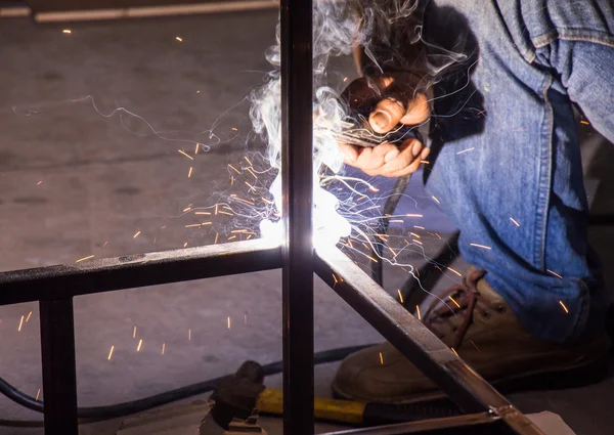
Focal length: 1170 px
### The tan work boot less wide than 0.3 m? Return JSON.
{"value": true}

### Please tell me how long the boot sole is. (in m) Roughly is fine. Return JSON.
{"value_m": 0.3}

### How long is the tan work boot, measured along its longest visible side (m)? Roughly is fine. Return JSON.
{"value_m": 0.3}

